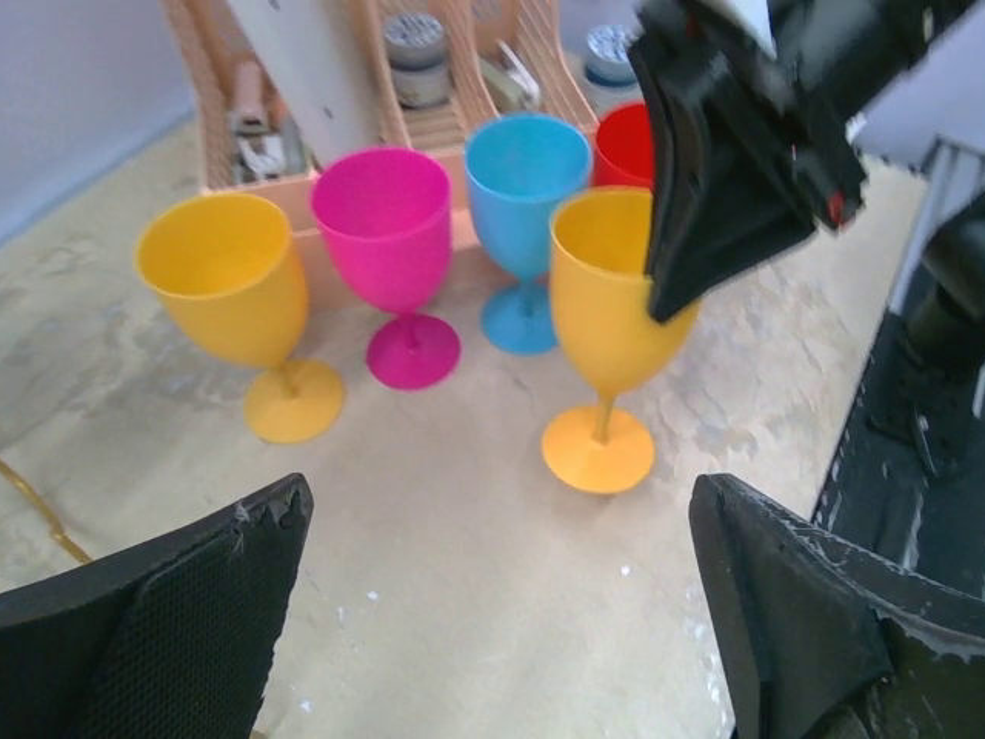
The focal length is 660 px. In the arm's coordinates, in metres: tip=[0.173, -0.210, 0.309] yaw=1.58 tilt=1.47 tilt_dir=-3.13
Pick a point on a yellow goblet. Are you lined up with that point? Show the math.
Yellow goblet: pixel (599, 453)
Where the gripper would land if lowered vertically: (524, 718)
Error right in the picture ~ 0.046 m
Error up in the picture ~ 0.151 m
Picture right, in the arm's axes = (cos(yaw), sin(yaw)) = (cos(1.58), sin(1.58)) = (-0.009, 1.000)
Picture up, in the arm's axes = (-sin(yaw), cos(yaw)) = (-1.000, -0.009)
Move = error right * picture right + error up * picture up = 0.046 * (-0.009, 1.000) + 0.151 * (-1.000, -0.009) = (-0.151, 0.045) m
New position = tip + move = (0.173, -0.210) + (-0.151, 0.045) = (0.022, -0.165) m
Distance to move = sqrt((-0.151)**2 + 0.045**2) = 0.158 m
Lined up (within 0.02 m)? 0.158 >= 0.02, so no
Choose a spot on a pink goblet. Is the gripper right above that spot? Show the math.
Pink goblet: pixel (382, 193)
Where the gripper would land if lowered vertically: (524, 718)
Error right in the picture ~ -0.097 m
Error up in the picture ~ 0.283 m
Picture right, in the arm's axes = (cos(yaw), sin(yaw)) = (cos(1.58), sin(1.58)) = (-0.009, 1.000)
Picture up, in the arm's axes = (-sin(yaw), cos(yaw)) = (-1.000, -0.009)
Move = error right * picture right + error up * picture up = -0.097 * (-0.009, 1.000) + 0.283 * (-1.000, -0.009) = (-0.282, -0.100) m
New position = tip + move = (0.173, -0.210) + (-0.282, -0.100) = (-0.109, -0.310) m
Distance to move = sqrt((-0.282)**2 + (-0.100)**2) = 0.299 m
Lined up (within 0.02 m)? 0.299 >= 0.02, so no
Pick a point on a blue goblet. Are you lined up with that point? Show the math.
Blue goblet: pixel (527, 153)
Where the gripper would land if lowered vertically: (524, 718)
Error right in the picture ~ -0.004 m
Error up in the picture ~ 0.328 m
Picture right, in the arm's axes = (cos(yaw), sin(yaw)) = (cos(1.58), sin(1.58)) = (-0.009, 1.000)
Picture up, in the arm's axes = (-sin(yaw), cos(yaw)) = (-1.000, -0.009)
Move = error right * picture right + error up * picture up = -0.004 * (-0.009, 1.000) + 0.328 * (-1.000, -0.009) = (-0.328, -0.007) m
New position = tip + move = (0.173, -0.210) + (-0.328, -0.007) = (-0.155, -0.217) m
Distance to move = sqrt((-0.328)**2 + (-0.007)**2) = 0.328 m
Lined up (within 0.02 m)? 0.328 >= 0.02, so no
